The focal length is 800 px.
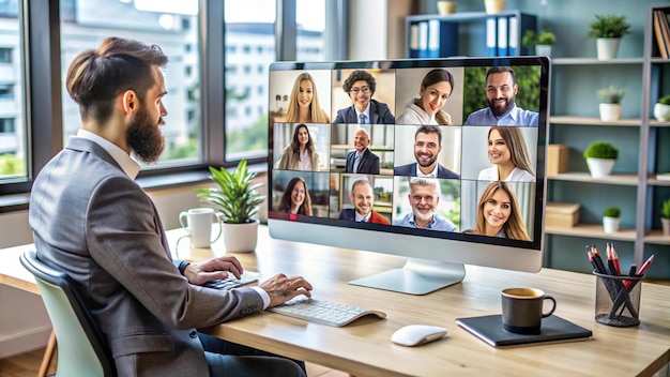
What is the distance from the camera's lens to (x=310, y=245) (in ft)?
8.16

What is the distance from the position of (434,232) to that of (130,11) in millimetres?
2529

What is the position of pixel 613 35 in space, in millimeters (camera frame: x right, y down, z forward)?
(1541, -843, 4418)

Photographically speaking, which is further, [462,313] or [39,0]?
[39,0]

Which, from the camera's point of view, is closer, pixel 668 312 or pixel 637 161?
pixel 668 312

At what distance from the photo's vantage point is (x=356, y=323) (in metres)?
1.65

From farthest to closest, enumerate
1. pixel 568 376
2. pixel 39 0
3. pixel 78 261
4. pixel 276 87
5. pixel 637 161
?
1. pixel 637 161
2. pixel 39 0
3. pixel 276 87
4. pixel 78 261
5. pixel 568 376

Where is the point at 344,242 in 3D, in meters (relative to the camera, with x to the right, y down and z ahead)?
(0.02, 0.14, 2.13)

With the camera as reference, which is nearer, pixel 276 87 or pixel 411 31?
pixel 276 87

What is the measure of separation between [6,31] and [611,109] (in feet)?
10.2

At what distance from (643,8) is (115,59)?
365cm

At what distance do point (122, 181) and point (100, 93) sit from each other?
24 cm

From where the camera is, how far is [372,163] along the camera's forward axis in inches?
80.7

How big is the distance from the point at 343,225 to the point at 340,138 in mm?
230

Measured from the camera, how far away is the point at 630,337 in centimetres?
157

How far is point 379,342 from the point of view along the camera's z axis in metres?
1.53

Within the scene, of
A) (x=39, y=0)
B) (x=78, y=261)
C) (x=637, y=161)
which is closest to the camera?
(x=78, y=261)

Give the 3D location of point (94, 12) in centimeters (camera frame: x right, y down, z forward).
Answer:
(-113, -83, 375)

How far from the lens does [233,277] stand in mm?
2004

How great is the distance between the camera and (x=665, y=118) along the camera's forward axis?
4.27 m

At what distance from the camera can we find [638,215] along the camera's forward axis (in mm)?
4402

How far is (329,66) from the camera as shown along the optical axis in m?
2.12

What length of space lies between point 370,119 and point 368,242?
1.05ft
